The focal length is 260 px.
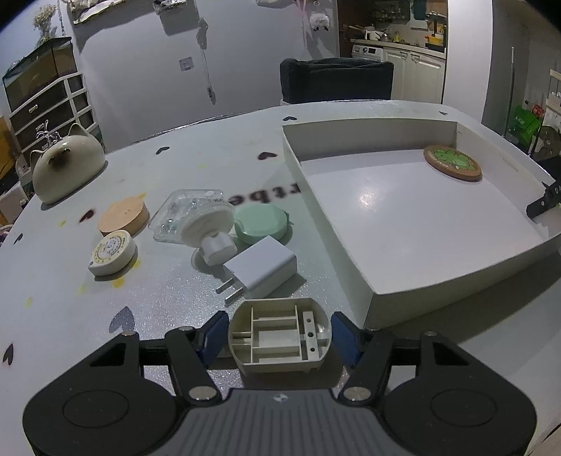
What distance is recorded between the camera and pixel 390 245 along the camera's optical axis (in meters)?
0.220

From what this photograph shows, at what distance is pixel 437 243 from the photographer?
216 millimetres

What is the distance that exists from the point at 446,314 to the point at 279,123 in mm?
430

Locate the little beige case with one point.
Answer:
(279, 337)

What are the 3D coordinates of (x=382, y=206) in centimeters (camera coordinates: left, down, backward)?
(-10.7, -5.2, -25.7)

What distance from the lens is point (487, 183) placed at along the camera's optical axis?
0.922 ft

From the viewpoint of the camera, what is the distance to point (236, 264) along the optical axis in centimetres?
19.4

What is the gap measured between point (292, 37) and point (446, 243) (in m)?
1.098

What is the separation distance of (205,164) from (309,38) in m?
0.955

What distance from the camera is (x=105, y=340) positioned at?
17.9cm

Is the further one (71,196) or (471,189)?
(71,196)

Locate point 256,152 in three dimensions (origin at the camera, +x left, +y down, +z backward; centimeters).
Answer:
(3.5, -15.5, -37.0)

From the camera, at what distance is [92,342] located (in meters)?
0.177

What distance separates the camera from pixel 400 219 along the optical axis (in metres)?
0.241

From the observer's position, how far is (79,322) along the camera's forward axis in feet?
0.629

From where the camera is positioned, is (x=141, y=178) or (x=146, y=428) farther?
(x=141, y=178)

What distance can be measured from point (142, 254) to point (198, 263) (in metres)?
0.071
